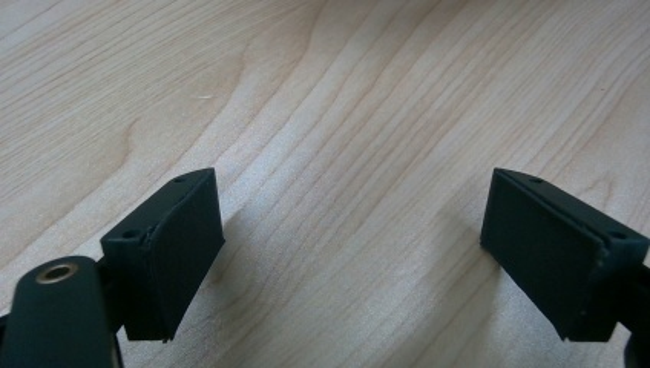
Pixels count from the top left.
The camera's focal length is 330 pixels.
Let me know the depth of pixel (331, 62). In mm, please. Use a full sentence.
=> The distance between the lens and pixel (331, 62) is 132 mm.
Estimate depth: pixel (120, 184). In mm, please. Use a full sentence.
=> The camera is separated from pixel (120, 184) by 109 mm.
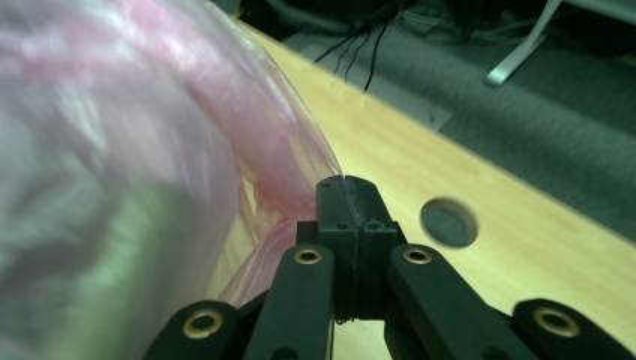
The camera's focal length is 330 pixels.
Let me know the depth of pixel (597, 84). In mm, please. Use a full sentence.
=> The distance between the lens and pixel (597, 84) is 1416 mm.
Estimate depth: pixel (321, 65). In mm, please. Use a full sentence.
=> The camera is separated from pixel (321, 65) by 1440 mm.
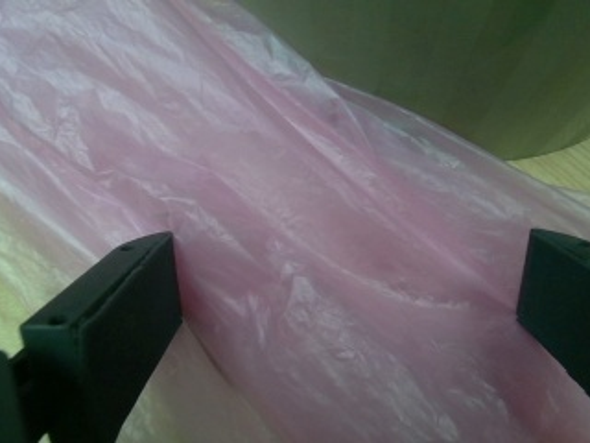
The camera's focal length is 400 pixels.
Let me know the depth of pixel (572, 359). In mm, please. Use a full sentence.
=> The distance between the lens and pixel (572, 359) is 75 mm.
Estimate depth: pixel (93, 408). In mm, please. Use a full sentence.
=> The camera is separated from pixel (93, 408) by 64 mm.
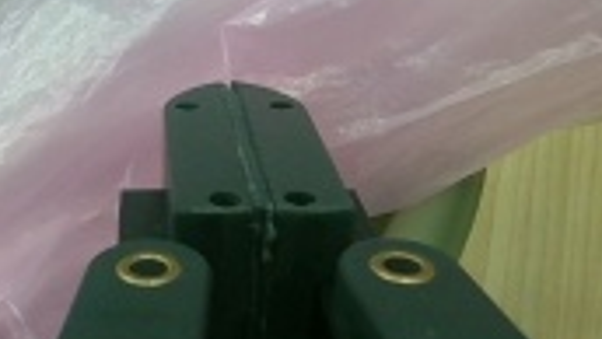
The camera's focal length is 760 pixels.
Let me know the depth of pixel (22, 61). In mm, please. Use a full sentence.
=> The distance between the lens and pixel (22, 61) is 148 mm.
Estimate depth: pixel (316, 207). In mm, please. Use a full sentence.
=> The camera is separated from pixel (316, 207) by 83 mm.
